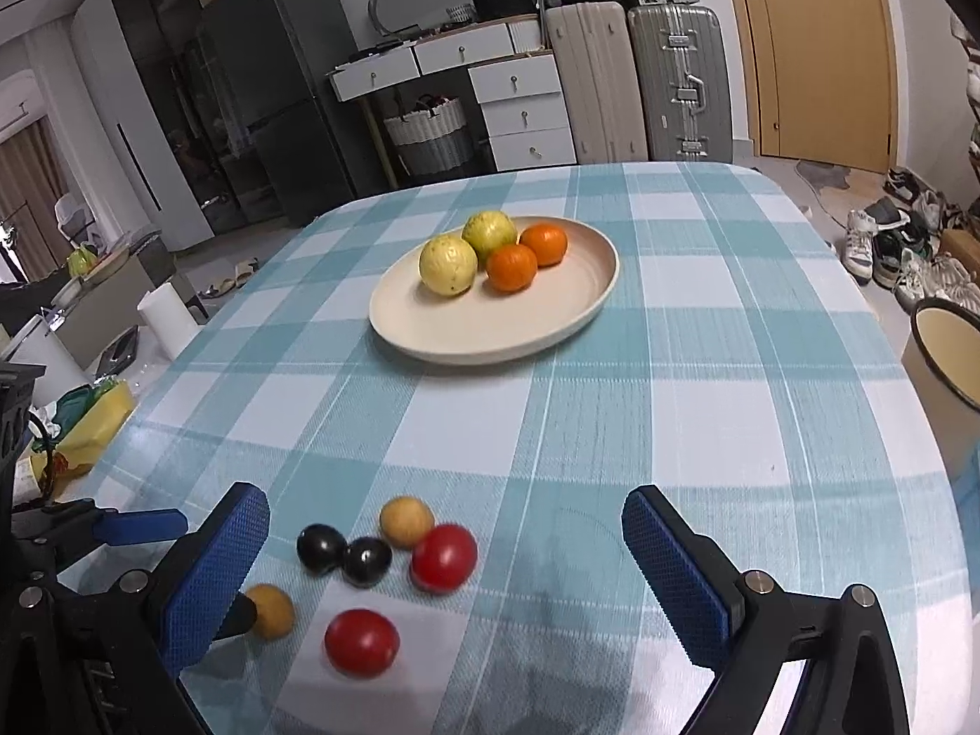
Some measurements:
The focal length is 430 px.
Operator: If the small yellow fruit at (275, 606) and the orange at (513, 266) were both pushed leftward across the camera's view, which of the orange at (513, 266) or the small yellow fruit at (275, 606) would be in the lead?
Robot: The small yellow fruit.
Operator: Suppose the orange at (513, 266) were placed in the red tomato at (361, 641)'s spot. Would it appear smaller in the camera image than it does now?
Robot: No.
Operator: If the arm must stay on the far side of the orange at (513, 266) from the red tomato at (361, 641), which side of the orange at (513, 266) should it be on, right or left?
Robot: Right.
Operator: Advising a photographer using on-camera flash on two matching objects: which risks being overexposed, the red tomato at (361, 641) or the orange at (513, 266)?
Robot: The red tomato.
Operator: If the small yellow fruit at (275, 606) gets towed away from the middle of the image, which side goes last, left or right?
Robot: Right.
